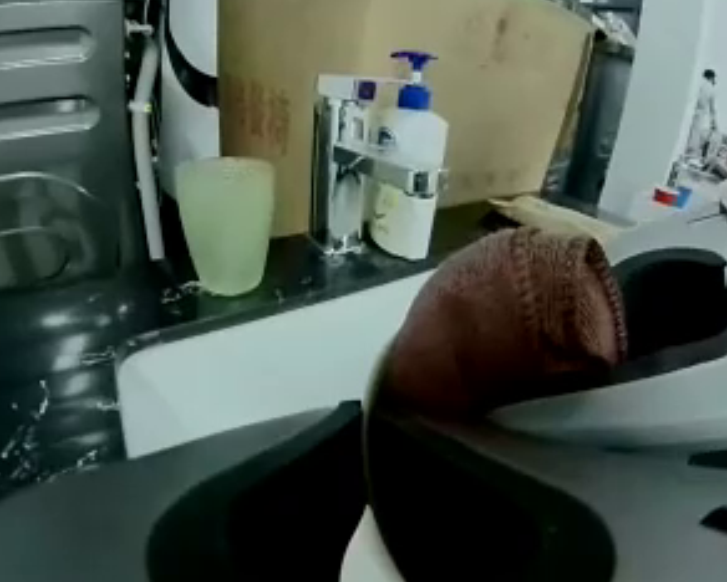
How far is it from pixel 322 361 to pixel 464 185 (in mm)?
427

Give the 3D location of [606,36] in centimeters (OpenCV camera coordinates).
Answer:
(91.8, -91.5, 105.1)

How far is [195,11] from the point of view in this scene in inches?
35.62

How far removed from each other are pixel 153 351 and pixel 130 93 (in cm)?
42.4

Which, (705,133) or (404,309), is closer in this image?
(404,309)

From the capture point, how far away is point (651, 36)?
39.85 inches

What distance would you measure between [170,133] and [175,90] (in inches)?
5.89

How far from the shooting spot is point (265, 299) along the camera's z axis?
12.03 inches

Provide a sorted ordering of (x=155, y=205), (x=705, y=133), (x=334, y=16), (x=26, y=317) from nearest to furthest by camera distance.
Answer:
(x=26, y=317)
(x=334, y=16)
(x=155, y=205)
(x=705, y=133)

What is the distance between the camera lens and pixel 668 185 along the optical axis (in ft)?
3.262

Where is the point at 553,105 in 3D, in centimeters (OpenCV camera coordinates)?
(35.9, -33.6, 60.0)

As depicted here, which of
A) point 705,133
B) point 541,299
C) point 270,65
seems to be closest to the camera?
point 541,299

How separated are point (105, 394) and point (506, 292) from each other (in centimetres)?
22.7

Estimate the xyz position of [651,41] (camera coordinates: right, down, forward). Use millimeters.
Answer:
(1111, -905, 1020)

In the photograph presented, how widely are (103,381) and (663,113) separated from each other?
1.733 m

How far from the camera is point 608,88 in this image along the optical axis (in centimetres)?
139.5

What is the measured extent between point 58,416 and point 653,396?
265mm

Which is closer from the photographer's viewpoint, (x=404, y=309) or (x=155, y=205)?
(x=404, y=309)

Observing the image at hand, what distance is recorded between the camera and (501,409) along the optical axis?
0.346ft

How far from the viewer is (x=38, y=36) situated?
319mm

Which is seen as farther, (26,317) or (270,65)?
(270,65)

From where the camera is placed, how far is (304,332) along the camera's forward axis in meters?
0.297

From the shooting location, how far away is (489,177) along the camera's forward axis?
60.9 cm
